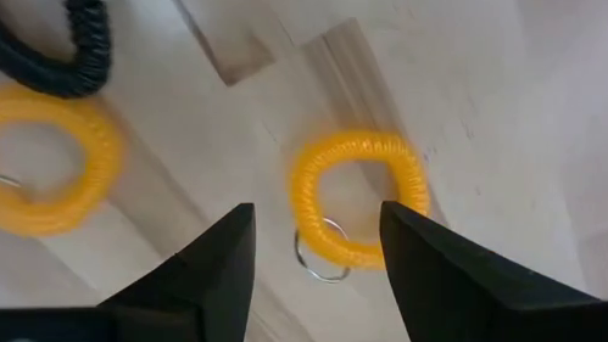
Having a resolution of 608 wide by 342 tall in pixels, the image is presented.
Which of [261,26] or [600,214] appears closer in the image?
[261,26]

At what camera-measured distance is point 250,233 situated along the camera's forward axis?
93mm

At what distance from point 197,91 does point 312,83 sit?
35mm

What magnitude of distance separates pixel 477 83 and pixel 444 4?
2.9 centimetres

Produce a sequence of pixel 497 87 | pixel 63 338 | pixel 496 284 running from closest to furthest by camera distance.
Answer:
pixel 63 338, pixel 496 284, pixel 497 87

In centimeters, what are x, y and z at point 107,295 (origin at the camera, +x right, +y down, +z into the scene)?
(-7.7, 4.8, 15.3)

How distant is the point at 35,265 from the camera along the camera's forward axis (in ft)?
0.47

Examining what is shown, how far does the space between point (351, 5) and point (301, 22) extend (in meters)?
0.01

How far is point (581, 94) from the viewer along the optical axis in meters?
0.14

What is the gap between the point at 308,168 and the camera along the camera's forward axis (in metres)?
0.14

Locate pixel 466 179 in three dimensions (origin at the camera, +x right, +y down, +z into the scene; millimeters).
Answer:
(59, 3, 147)

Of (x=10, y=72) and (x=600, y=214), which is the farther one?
(x=600, y=214)

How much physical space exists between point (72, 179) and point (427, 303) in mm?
114

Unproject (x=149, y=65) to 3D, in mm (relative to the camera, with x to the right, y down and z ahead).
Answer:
(-46, -31, 114)

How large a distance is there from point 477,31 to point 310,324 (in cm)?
13.0

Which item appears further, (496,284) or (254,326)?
(254,326)

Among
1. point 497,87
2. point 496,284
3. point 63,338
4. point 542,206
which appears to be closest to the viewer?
point 63,338

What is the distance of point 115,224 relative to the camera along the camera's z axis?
0.14 metres

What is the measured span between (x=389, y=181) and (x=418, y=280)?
0.203ft

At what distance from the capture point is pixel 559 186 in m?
0.15

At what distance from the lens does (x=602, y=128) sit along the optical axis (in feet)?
0.47

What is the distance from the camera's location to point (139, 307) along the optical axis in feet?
0.19

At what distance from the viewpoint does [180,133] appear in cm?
12.5
